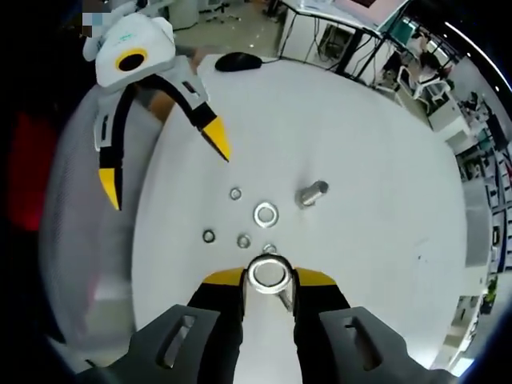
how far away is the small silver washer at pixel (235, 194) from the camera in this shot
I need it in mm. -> 243 millimetres
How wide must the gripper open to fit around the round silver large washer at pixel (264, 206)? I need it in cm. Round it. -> 3 centimetres
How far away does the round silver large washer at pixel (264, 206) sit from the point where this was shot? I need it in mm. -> 243 millimetres
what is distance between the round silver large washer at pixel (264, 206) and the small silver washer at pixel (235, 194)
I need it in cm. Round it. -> 4 centimetres
